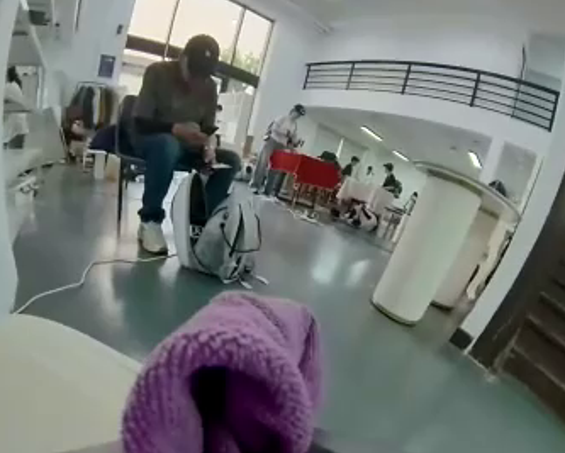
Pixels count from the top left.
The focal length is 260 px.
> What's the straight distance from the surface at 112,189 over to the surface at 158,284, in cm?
It's about 209.6 cm.
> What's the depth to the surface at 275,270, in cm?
About 143.1 cm from the camera.
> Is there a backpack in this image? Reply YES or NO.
YES
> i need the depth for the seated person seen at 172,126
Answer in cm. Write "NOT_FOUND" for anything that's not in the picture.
That's 126.7 cm.
